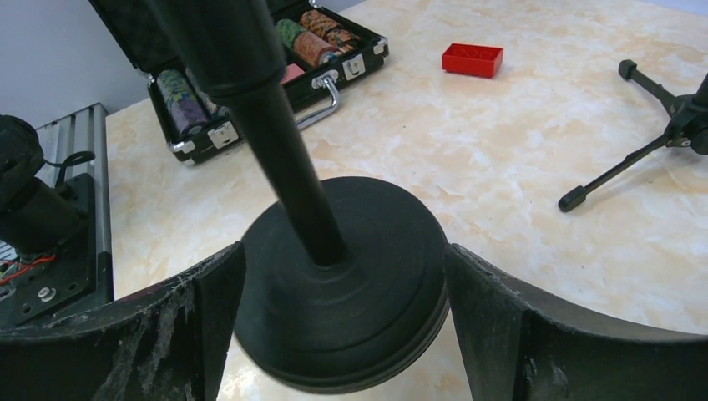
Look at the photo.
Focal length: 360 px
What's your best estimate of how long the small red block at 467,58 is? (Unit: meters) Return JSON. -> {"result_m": 0.069}
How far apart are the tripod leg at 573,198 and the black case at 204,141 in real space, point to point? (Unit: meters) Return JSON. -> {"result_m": 0.371}
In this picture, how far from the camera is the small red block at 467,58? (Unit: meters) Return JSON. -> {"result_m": 0.421}
